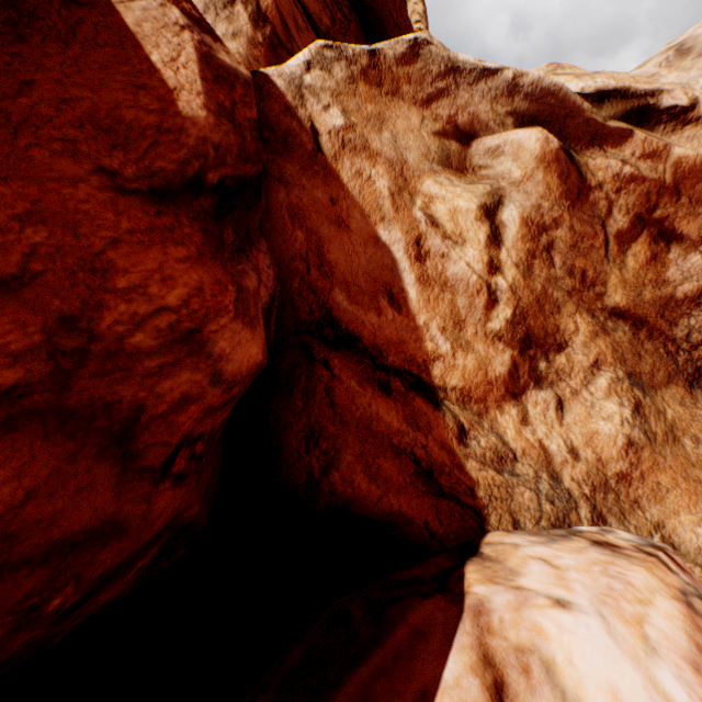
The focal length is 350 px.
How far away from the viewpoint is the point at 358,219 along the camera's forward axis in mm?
6051

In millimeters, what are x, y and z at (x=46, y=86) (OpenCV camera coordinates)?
(-2156, -1876, 2486)

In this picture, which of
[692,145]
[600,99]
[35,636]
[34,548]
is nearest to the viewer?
[34,548]

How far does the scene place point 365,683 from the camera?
10.6ft

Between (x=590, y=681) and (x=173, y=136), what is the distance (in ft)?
19.5

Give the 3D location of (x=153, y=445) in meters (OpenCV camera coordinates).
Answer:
(-1.59, 0.76, 2.83)

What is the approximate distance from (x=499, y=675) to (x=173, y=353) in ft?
13.2

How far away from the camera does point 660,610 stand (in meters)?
4.16

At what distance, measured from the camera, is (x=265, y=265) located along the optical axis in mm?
4023

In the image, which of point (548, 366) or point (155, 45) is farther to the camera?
point (548, 366)

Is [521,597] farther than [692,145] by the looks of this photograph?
No

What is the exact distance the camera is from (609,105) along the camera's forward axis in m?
6.88

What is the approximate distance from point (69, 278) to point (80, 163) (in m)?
0.86

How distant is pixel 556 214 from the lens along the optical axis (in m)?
6.39

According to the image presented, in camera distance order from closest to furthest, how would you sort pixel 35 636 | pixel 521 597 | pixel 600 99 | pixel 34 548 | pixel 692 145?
pixel 34 548
pixel 35 636
pixel 521 597
pixel 692 145
pixel 600 99

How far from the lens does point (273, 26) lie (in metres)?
7.77

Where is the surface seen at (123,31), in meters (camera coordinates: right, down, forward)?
(-1.85, -2.59, 2.85)

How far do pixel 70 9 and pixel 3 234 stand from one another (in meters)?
2.02

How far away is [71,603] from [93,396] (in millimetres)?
1812

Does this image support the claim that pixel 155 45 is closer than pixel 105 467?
No

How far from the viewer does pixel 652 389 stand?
6914 millimetres

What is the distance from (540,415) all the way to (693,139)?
19.1 feet

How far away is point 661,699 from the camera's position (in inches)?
124
